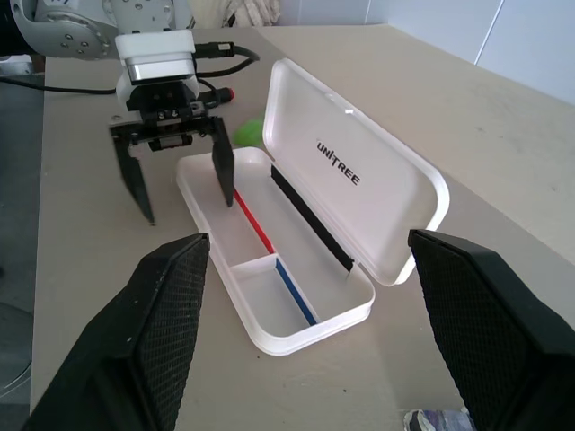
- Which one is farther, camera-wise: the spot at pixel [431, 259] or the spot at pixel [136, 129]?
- The spot at pixel [136, 129]
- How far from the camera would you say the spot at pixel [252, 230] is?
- Around 0.307 m
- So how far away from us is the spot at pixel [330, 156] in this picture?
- Around 0.284 m
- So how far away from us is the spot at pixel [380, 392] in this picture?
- Around 0.224 m
